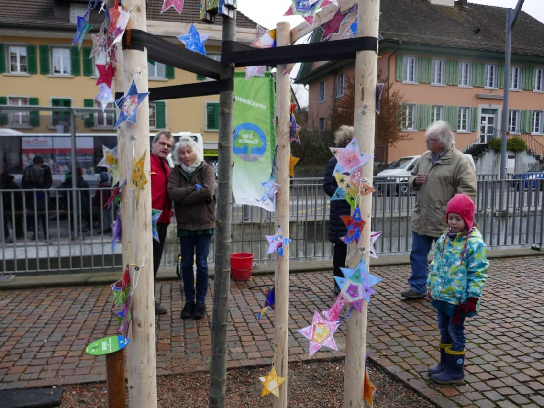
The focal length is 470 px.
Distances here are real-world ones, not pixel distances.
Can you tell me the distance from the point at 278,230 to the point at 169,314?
109 inches

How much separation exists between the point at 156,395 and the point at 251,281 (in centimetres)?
420

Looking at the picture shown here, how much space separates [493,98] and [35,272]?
3393 centimetres

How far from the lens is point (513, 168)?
30341 millimetres

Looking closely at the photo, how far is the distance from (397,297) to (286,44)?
3.96m

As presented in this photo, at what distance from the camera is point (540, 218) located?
8.74m

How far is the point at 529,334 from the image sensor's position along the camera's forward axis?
465 centimetres

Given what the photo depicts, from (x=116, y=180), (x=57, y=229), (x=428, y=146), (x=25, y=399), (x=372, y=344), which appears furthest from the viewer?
(x=57, y=229)

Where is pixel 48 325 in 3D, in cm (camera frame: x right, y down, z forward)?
(-233, 127, 487)

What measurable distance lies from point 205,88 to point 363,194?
1042mm

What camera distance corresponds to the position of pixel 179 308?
545 centimetres

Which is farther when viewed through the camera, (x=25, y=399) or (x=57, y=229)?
(x=57, y=229)

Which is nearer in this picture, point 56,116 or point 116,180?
point 116,180

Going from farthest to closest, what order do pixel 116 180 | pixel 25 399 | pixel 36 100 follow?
1. pixel 36 100
2. pixel 25 399
3. pixel 116 180

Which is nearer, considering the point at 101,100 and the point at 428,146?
the point at 101,100

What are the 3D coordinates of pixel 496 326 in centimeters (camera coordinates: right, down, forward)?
(229, 126, 484)

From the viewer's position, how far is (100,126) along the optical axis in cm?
1085

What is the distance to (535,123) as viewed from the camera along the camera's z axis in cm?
3494

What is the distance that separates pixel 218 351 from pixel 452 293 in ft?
6.19

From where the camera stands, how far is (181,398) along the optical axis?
11.2ft

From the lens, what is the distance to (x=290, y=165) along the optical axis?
2.99m

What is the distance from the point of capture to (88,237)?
6.95 m

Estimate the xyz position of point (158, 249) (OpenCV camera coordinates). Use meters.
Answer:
(-1.21, 0.48, 4.98)
